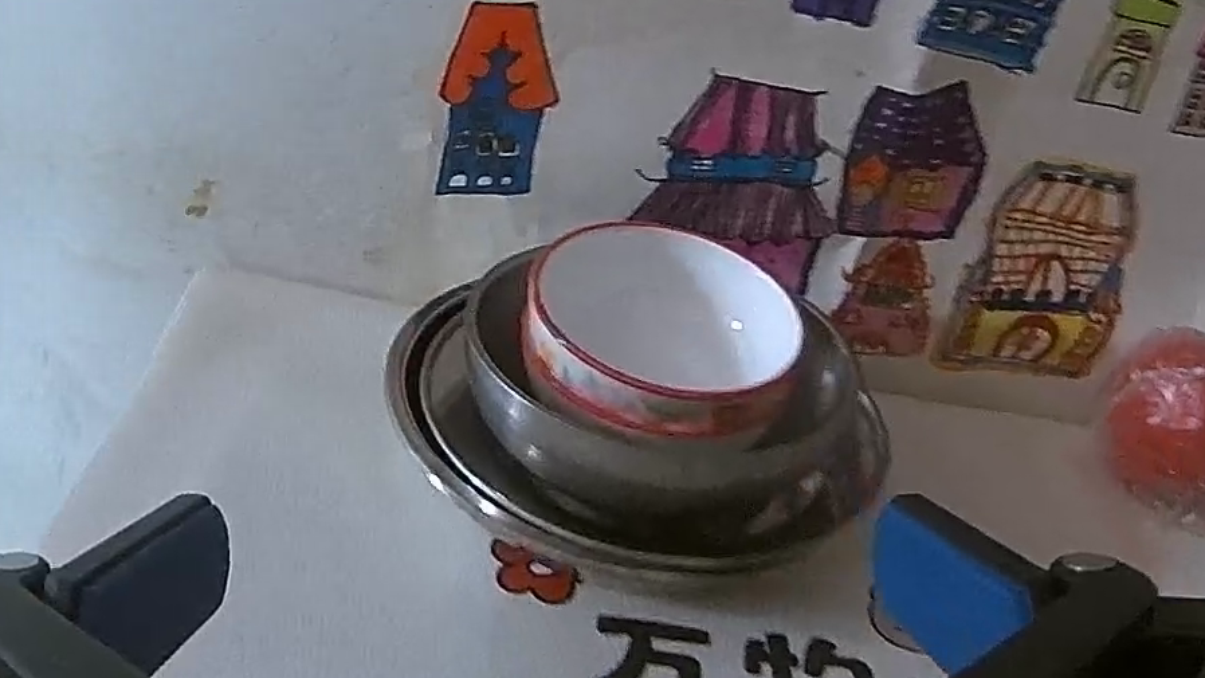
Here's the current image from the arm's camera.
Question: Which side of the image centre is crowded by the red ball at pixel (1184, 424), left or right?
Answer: right

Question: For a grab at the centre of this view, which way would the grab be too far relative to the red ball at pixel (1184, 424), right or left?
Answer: left

